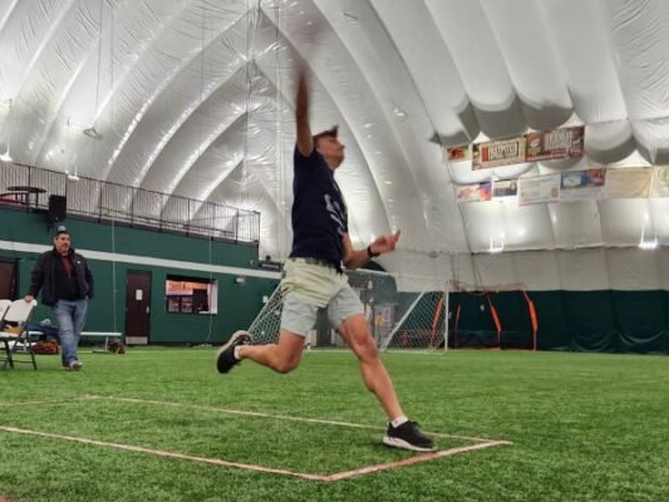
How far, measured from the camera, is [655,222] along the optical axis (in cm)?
2938

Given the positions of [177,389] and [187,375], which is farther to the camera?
[187,375]

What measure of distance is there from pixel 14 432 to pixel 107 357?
12.9 meters

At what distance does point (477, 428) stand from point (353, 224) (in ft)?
96.4

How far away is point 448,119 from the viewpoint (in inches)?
1077

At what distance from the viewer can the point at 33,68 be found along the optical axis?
1050 inches

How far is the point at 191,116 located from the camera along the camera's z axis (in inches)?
1319

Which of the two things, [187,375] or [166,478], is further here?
[187,375]

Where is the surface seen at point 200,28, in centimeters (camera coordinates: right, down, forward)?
(-470, -779, 2751)

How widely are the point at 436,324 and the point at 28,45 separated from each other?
16374 mm

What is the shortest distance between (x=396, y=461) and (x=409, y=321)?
22.1 meters

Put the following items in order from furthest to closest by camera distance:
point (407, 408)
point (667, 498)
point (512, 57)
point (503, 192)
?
point (503, 192)
point (512, 57)
point (407, 408)
point (667, 498)

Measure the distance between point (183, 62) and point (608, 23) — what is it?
15680 mm

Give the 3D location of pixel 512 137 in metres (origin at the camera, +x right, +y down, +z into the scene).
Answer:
(5.90, -3.76, 26.04)

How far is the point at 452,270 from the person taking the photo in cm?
3332

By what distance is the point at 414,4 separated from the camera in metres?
24.1

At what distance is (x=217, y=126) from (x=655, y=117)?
18.7 m

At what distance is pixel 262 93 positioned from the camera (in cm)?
2387

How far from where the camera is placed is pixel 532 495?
3.32m

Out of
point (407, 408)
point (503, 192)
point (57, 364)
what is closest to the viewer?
point (407, 408)

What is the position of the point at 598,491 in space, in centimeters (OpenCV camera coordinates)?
(115, 105, 343)

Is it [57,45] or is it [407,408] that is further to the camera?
[57,45]

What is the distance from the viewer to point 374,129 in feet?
97.0
